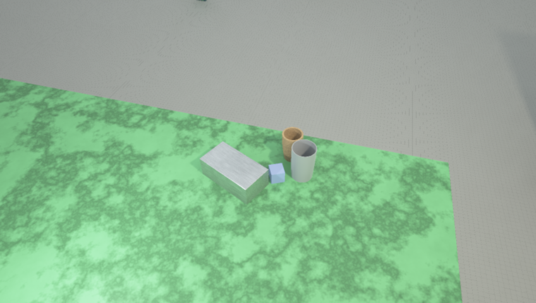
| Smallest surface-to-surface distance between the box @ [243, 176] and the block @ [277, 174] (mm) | 8 |
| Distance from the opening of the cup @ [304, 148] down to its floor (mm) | 100 |
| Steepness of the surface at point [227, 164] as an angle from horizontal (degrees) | 0 |
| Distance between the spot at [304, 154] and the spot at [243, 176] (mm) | 187 |
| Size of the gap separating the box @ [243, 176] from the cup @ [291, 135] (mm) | 94 |
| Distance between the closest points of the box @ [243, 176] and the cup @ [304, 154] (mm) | 67 |
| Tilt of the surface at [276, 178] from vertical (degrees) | 0 |
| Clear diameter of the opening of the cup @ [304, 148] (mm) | 62 |
